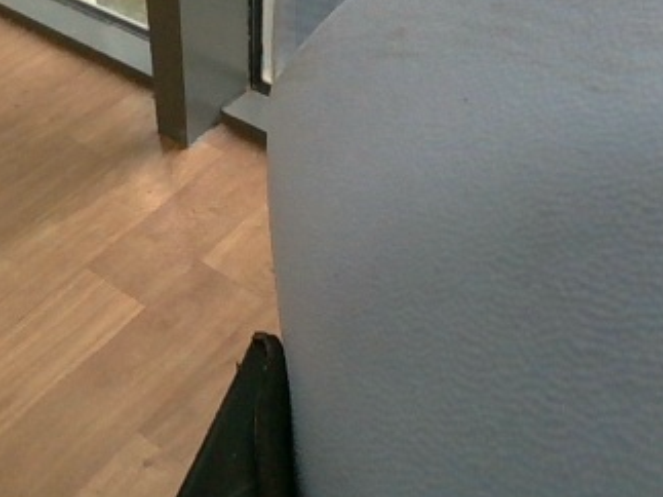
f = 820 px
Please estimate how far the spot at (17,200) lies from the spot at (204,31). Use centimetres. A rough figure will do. 34
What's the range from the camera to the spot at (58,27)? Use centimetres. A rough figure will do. 132
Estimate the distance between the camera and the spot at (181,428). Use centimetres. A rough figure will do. 83
